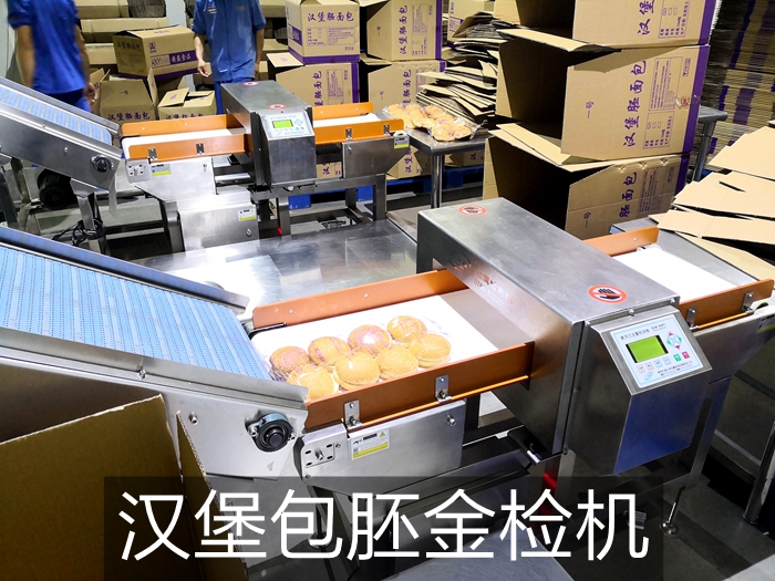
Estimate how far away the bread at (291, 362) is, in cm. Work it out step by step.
Edges: (272, 369), (304, 349)
Real size ≈ 8.6 cm
Size in pixels = √((304 − 272)² + (369 − 349)²) = 38 px
Focal length ≈ 600 px
Distance from the camera = focal length × real size / size in pixels = 600 × 8.6 / 38 = 135.8 cm
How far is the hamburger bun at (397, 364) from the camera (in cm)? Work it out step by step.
Edges: (379, 369), (416, 358)
Real size ≈ 8.7 cm
Size in pixels = √((416 − 379)² + (369 − 358)²) = 39 px
Distance from the camera = focal length × real size / size in pixels = 600 × 8.7 / 39 = 133.8 cm
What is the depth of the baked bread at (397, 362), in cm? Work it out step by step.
Edges: (379, 369), (416, 358)
Real size ≈ 8.7 cm
Size in pixels = √((416 − 379)² + (369 − 358)²) = 39 px
Distance from the camera = focal length × real size / size in pixels = 600 × 8.7 / 39 = 133.8 cm
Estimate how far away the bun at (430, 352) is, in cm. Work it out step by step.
Edges: (416, 359), (449, 342)
Real size ≈ 8.6 cm
Size in pixels = √((449 − 416)² + (359 − 342)²) = 37 px
Distance from the camera = focal length × real size / size in pixels = 600 × 8.6 / 37 = 139.5 cm
